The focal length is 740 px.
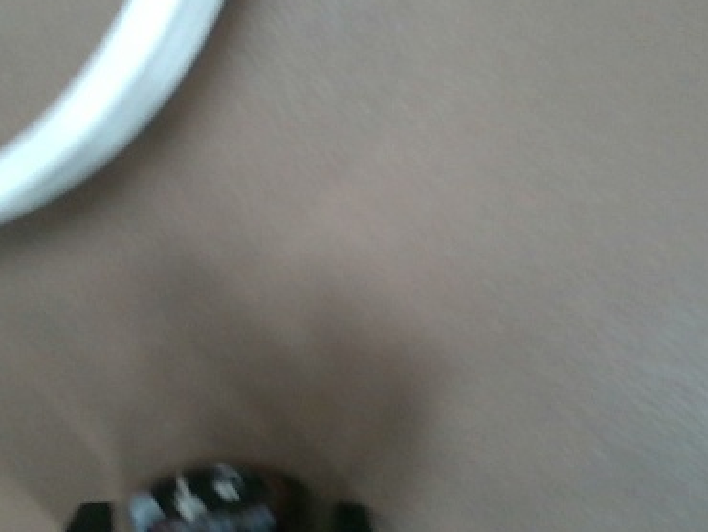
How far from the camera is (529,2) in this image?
0.138 m

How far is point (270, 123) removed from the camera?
144mm

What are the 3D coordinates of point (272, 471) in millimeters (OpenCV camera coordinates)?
(-17, 44, 156)

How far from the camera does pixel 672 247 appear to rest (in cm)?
14.4

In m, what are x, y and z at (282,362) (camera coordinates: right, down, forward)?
(-0.015, 0.020, 0.151)

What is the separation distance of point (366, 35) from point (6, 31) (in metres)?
0.072

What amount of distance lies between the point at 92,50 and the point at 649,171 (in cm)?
10.8

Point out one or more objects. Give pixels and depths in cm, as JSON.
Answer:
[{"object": "white curved strip", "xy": [29, 150], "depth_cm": 12.5}]

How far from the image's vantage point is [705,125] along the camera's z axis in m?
0.140

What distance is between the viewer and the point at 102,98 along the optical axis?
0.124 meters

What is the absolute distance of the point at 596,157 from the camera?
0.465ft

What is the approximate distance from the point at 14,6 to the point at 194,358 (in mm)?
80

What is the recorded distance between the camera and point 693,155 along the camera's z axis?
141mm

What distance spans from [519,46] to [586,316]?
52 mm

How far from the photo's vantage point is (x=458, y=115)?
0.142 meters
